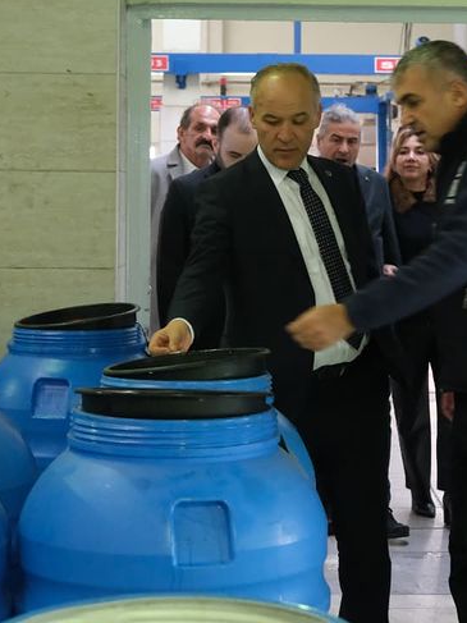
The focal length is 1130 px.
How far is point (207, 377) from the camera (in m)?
1.815
